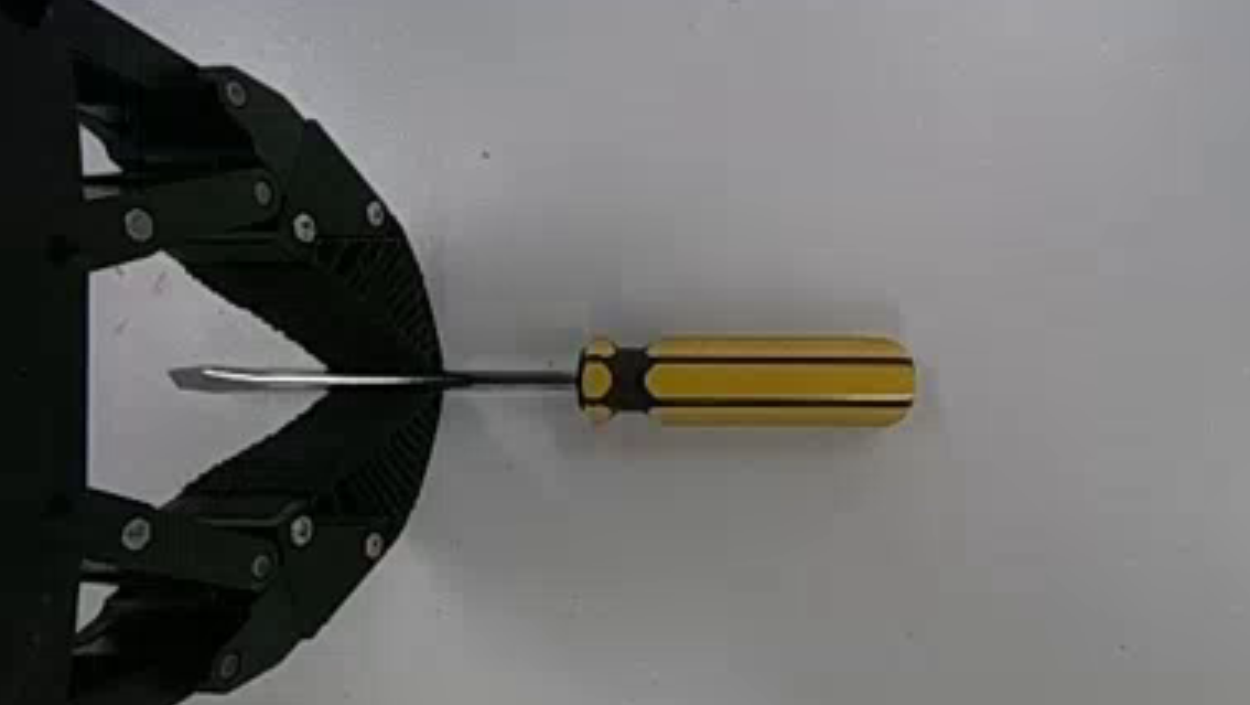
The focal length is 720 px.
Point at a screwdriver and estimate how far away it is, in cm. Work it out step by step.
Location: (762, 382)
Opposite edges: (176, 382), (914, 382)
Size in the image = 914 - 176 = 738 px
Real size ≈ 17.9 cm
Depth = focal length × real size / size in the image = 720 × 17.9 / 738 = 17.5 cm
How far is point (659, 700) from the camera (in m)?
0.180
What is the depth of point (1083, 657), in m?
0.177
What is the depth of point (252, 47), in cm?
17.8
